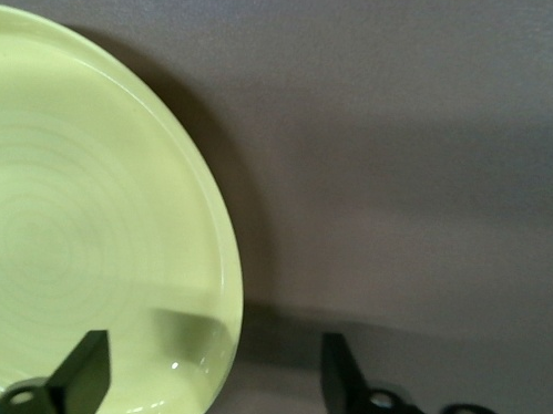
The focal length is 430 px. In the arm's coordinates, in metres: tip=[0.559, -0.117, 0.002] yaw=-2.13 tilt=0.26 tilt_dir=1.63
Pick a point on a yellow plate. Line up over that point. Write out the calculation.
Yellow plate: pixel (59, 213)
Spot straight below the gripper: (219, 349)
Gap right in the image ≈ -0.063 m
Gap up in the image ≈ 0.050 m
Image right, in the arm's axes = (cos(yaw), sin(yaw)) = (cos(-2.13), sin(-2.13)) = (-0.531, -0.848)
Image up, in the arm's axes = (-sin(yaw), cos(yaw)) = (0.848, -0.531)
Move = gap right · image right + gap up · image up = -0.063 · (-0.531, -0.848) + 0.050 · (0.848, -0.531) = (0.076, 0.027) m
Goal = tip + move = (0.559, -0.117) + (0.076, 0.027) = (0.635, -0.090) m
Length of the move = √(0.076² + 0.027²) = 0.081 m
Lined up to begin with (within 0.02 m)? 0.081 ≥ 0.02, so no
